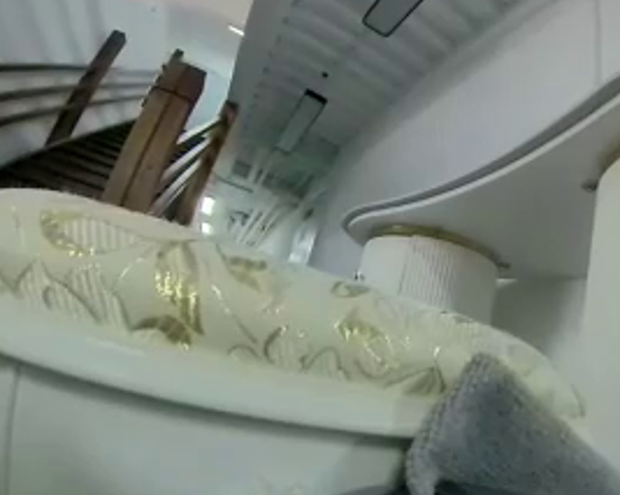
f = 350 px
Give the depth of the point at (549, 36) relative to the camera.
128 cm
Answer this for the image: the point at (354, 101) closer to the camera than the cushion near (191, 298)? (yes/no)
no
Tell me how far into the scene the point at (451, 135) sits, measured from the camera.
177 cm
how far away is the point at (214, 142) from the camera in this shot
348 cm
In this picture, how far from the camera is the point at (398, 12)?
181 cm
